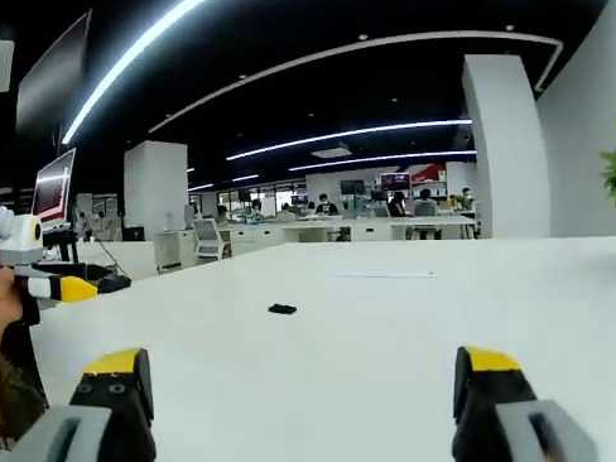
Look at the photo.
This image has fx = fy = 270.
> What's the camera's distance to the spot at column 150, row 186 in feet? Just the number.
14.3
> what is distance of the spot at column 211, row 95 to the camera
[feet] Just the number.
11.0
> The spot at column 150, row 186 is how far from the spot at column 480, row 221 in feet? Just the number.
17.5
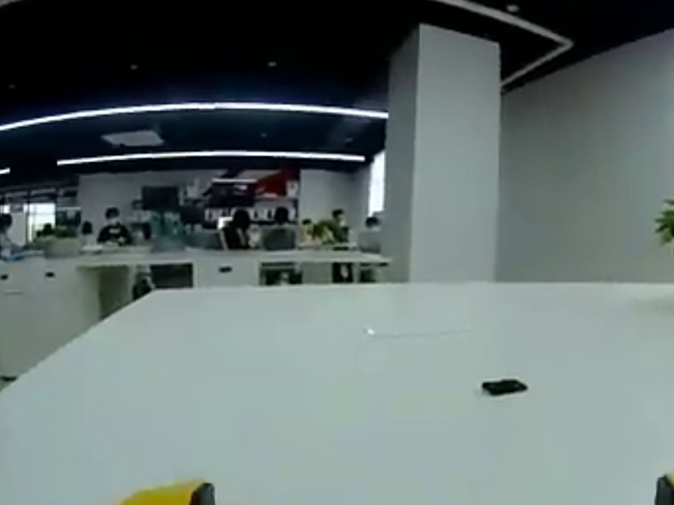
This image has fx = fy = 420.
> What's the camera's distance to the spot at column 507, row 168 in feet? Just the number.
13.7
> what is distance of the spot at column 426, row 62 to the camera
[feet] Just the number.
10.0
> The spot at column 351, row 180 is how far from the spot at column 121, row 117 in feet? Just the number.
11.1
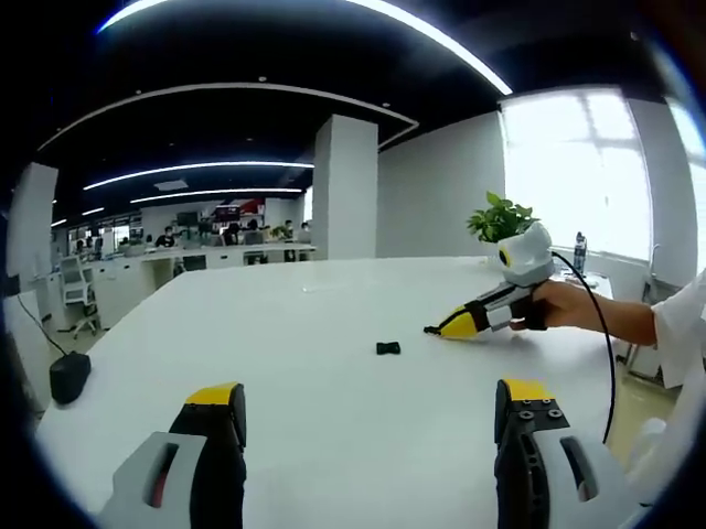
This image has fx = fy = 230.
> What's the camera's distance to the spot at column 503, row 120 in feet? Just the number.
6.4
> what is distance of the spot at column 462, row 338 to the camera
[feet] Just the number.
1.0
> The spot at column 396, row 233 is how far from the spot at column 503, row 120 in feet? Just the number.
8.4
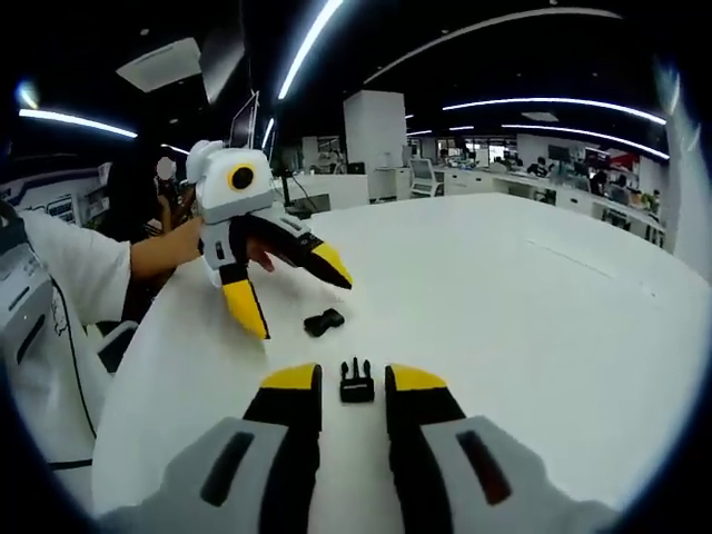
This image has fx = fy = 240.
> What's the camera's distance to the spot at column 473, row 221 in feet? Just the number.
1.5
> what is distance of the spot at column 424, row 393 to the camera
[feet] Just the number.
0.3
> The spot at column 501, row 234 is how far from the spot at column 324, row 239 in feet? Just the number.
1.1
